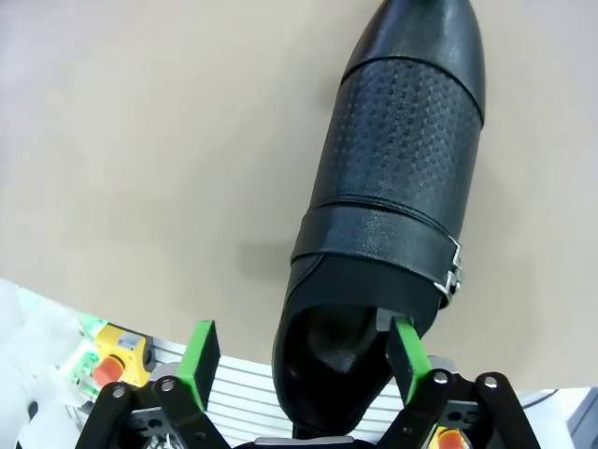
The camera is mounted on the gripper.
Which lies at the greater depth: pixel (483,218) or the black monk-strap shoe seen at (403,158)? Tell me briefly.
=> It would be pixel (483,218).
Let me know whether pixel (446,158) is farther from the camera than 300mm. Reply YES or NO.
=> NO
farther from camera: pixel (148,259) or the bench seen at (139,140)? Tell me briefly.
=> That's pixel (148,259).
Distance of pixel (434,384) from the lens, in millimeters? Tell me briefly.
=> Approximately 87mm.
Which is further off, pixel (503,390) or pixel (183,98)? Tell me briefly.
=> Pixel (183,98), by depth.
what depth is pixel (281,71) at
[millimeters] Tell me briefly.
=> Somewhere near 191mm.
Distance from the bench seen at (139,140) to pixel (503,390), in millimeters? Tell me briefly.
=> Approximately 247mm.
